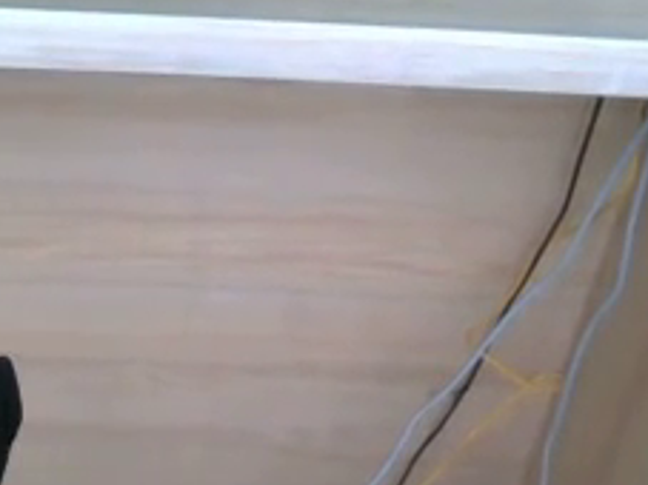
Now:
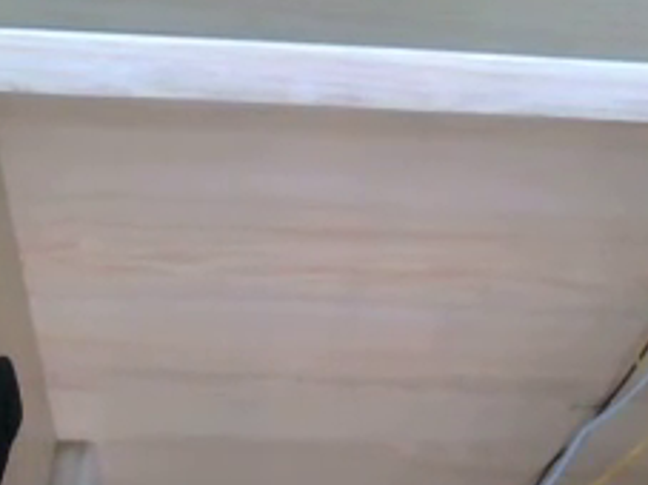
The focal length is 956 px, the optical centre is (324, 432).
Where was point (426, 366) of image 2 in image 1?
[277, 351]
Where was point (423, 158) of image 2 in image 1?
[238, 140]
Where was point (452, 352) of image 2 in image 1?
[300, 336]
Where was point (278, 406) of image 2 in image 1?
[136, 391]
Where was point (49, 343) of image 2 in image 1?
out of view
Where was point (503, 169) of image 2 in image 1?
[319, 151]
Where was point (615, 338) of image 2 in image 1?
[462, 322]
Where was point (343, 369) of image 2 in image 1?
[195, 354]
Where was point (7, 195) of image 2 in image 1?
out of view
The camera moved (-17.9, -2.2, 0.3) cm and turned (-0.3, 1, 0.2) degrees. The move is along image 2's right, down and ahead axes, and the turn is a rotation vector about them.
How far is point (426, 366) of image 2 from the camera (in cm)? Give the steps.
In image 1: (277, 351)
Lens distortion: small
With the camera's turn undone = (277, 351) rotated by (0.3, -1, -0.2) degrees = (260, 346)
Shift in x = 260 - 426 = -166 px
Pixels from centre = 260 - 324 = -64 px
Depth = (focal length × move right - pixels from centre × move ahead) / shift = (956 × (-17.9) - (-64) × 0.3) / (-166) = (-17112.4 - (-19.2)) / (-166) = -17093.2 / (-166) = 103.0 cm
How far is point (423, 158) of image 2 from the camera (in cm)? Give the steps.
In image 1: (238, 140)
Lens distortion: small
With the camera's turn undone = (238, 140) rotated by (0.3, -1, -0.2) degrees = (220, 134)
Shift in x = 220 - 423 = -203 px
Pixels from centre = 220 - 324 = -104 px
Depth = (focal length × move right - pixels from centre × move ahead) / shift = (956 × (-17.9) - (-104) × 0.3) / (-203) = (-17112.4 - (-31.2)) / (-203) = -17081.2 / (-203) = 84.1 cm
